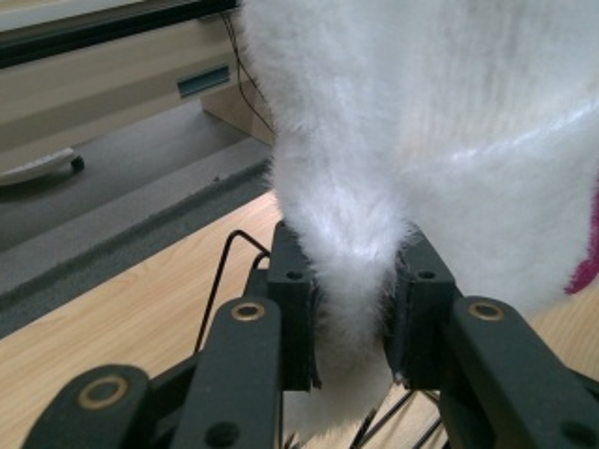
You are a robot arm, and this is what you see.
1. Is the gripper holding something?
Yes, the gripper is holding something white and fuzzy.
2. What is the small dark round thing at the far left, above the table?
It looks like a caster wheel on the end of a pale chair leg.
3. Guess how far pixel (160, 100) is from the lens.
Somewhere near 140.1 cm.
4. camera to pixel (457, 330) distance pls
Maybe 6.7 cm.
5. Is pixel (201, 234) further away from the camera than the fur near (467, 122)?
yes
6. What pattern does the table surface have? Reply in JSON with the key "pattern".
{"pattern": "wood grain"}
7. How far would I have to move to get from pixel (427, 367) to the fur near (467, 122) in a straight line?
Somewhere around 5.9 cm.
